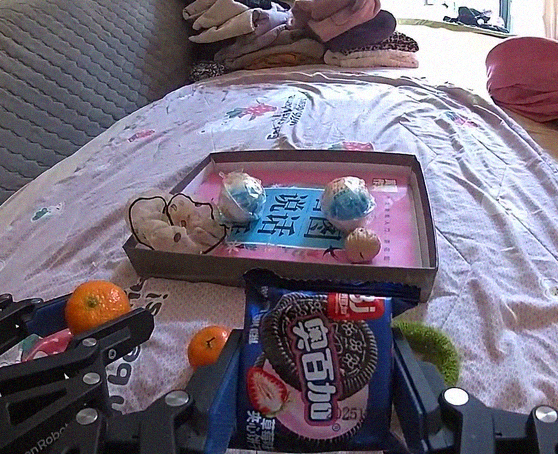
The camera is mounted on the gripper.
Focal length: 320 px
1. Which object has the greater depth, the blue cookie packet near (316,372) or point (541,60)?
Point (541,60).
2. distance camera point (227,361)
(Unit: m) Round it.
0.09m.
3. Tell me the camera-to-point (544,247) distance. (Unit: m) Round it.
0.25m.
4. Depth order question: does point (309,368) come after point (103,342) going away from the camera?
No.
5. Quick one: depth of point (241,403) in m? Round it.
0.09m.
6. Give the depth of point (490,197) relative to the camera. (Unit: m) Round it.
0.33m.
